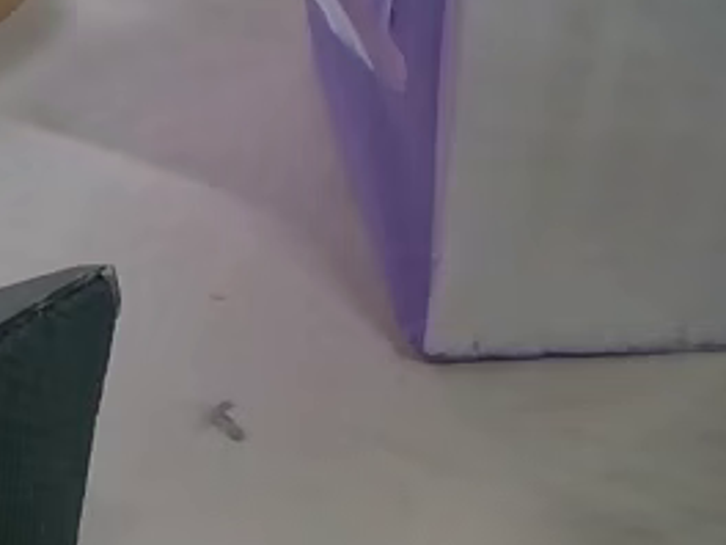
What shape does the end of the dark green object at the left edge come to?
A blunt point
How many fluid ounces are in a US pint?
There are 16 US fluid ounces in a US pint.
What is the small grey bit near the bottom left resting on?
It is resting on the pale, whitish surface.
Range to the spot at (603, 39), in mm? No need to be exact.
144 mm from the camera.
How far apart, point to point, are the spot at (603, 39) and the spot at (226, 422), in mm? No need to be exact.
Roughly 73 mm.
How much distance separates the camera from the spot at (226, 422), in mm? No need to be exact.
The spot at (226, 422) sits about 152 mm away.
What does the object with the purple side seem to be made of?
Cardboard or stiff paper
